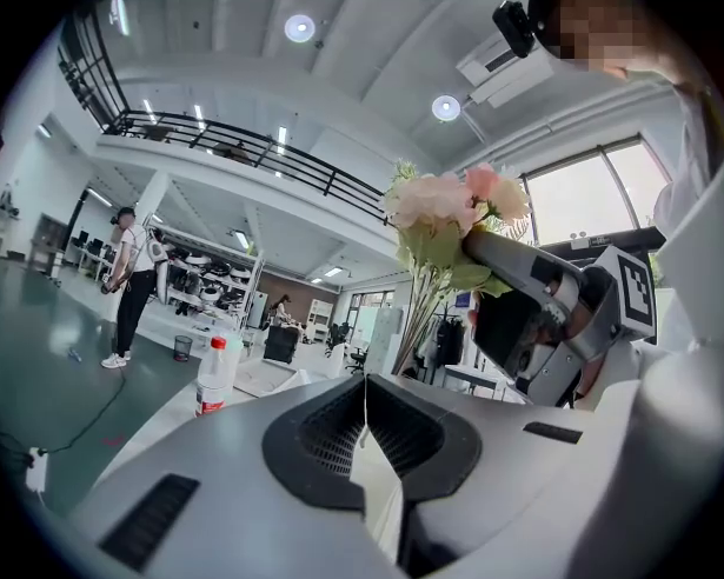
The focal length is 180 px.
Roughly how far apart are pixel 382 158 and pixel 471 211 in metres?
4.738

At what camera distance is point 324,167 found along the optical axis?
116.14 inches

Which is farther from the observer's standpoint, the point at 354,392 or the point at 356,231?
the point at 356,231

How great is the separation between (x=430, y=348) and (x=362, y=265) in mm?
2769

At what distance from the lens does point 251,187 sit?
2.226 m

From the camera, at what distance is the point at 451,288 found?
0.141m

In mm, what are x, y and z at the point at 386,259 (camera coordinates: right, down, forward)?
(485, -592, 3442)

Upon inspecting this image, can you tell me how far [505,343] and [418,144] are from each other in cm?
546.6

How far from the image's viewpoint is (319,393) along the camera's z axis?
0.081 metres

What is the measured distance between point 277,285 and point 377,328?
3.691m

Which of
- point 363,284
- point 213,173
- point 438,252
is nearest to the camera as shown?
point 438,252

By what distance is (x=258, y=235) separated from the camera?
3.820m

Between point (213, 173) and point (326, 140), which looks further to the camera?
point (326, 140)

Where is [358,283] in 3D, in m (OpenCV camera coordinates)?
(-0.115, -0.213, 5.770)

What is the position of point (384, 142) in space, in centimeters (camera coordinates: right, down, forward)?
(54.4, -361.0, 362.7)

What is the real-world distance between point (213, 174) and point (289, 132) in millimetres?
2590

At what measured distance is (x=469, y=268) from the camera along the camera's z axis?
0.429ft

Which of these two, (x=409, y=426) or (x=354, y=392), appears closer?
(x=409, y=426)

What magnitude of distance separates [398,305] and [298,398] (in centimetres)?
456.7

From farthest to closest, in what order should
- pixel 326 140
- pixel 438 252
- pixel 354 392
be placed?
pixel 326 140
pixel 438 252
pixel 354 392

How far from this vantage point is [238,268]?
7.685 feet

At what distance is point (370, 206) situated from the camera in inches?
132.60

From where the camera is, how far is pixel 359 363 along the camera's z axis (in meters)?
4.656
